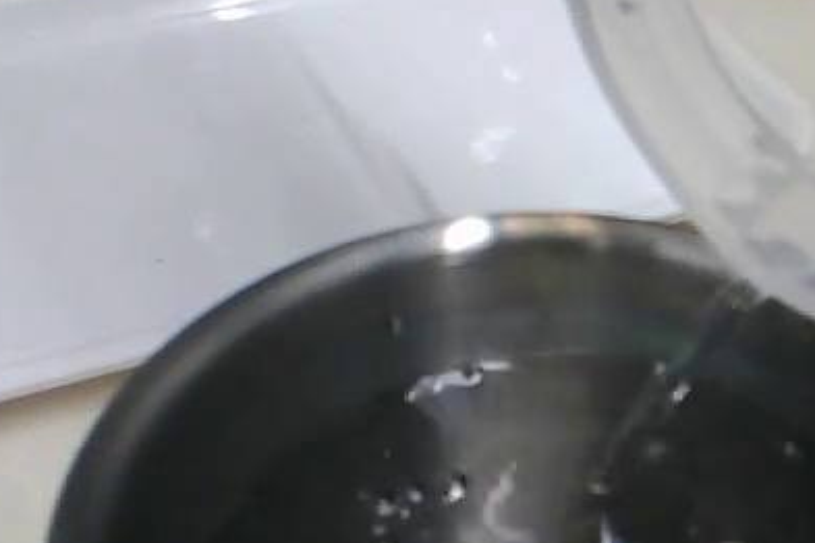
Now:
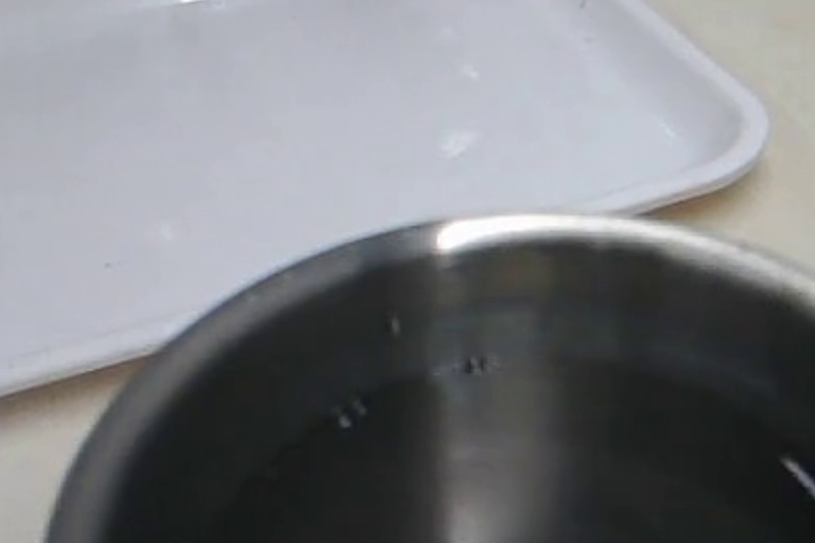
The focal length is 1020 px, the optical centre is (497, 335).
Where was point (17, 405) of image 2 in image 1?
[58, 398]
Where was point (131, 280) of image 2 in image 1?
[172, 278]
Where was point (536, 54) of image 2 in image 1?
[578, 59]
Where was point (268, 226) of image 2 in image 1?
[307, 227]
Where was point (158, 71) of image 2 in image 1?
[205, 71]
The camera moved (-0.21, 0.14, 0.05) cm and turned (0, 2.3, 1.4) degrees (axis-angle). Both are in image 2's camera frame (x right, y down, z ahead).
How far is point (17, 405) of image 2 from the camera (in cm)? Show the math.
Same point in image 1: (58, 398)
Lens distortion: small
Corrected for the turn = (58, 398) rotated by (0, -2.3, -1.4) degrees = (10, 411)
Disparity in x = 10 - 17 = -7 px, too small to triangulate
Estimated depth ≈ 21.7 cm
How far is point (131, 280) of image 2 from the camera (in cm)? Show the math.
Same point in image 1: (172, 278)
Lens distortion: small
Corrected for the turn = (172, 278) rotated by (0, -2.3, -1.4) degrees = (125, 286)
Disparity in x = 125 - 131 = -6 px, too small to triangulate
Estimated depth ≈ 24.8 cm
